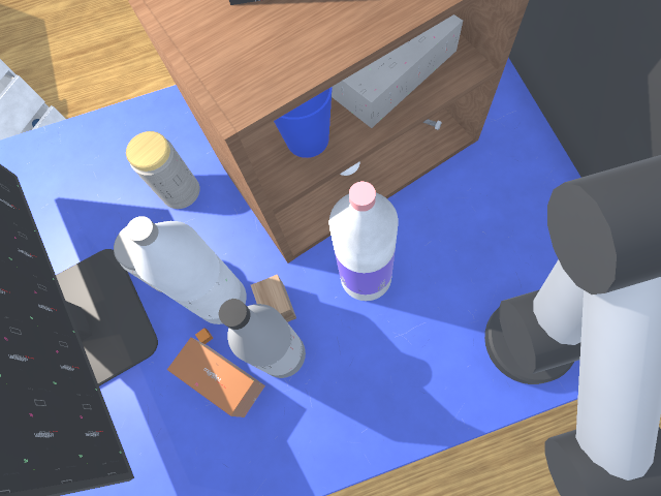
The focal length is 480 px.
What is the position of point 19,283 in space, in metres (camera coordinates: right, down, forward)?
(-0.423, 0.048, 0.672)

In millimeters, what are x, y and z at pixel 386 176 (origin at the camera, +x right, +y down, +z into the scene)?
(103, -131, 880)

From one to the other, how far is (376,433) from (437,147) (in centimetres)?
51.1

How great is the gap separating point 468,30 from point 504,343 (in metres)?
0.480

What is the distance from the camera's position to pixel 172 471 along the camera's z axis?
2.452 feet

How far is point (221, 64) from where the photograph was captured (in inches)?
20.69

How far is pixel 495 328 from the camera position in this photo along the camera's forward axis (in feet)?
2.452

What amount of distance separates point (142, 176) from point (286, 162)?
0.860 ft

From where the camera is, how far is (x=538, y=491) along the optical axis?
1.273 meters

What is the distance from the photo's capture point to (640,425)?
0.484 metres

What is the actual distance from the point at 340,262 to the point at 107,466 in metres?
0.398

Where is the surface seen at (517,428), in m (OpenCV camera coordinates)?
(0.523, 0.501, 1.331)

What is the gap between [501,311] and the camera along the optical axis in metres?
0.681

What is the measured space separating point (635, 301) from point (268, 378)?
21.45 inches

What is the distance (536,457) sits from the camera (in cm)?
130.2

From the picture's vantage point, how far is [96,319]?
83.4 centimetres

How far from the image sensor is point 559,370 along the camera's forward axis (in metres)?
0.717
